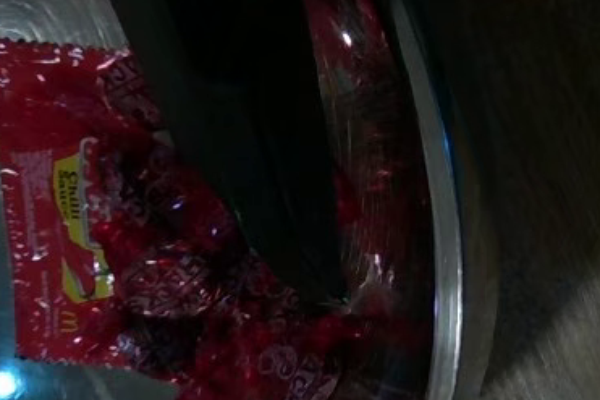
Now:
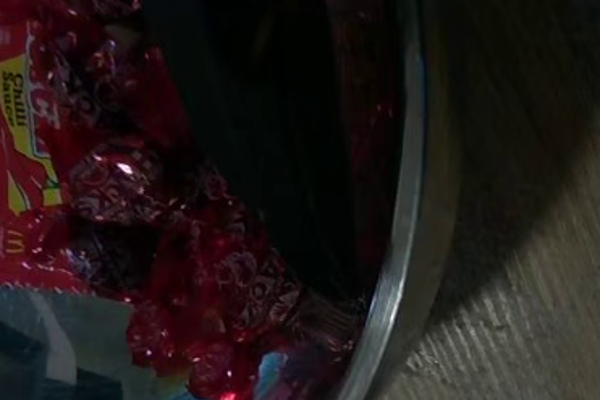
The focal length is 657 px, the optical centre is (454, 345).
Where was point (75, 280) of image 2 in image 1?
moved
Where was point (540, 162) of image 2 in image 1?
moved
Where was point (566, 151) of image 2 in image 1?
moved
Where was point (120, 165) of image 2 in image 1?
moved
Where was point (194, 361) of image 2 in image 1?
moved
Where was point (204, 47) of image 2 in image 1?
on the gripper
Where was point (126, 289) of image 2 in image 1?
moved
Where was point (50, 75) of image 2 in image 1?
moved
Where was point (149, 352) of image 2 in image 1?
moved
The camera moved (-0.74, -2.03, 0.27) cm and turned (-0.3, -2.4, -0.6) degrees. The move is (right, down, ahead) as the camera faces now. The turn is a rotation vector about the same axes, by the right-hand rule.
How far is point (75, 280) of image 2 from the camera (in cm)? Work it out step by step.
Same point in image 1: it moved, so can't triangulate
Depth by eye: about 14.6 cm
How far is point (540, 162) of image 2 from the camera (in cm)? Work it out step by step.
Same point in image 1: it moved, so can't triangulate
Depth by eye: about 14.3 cm
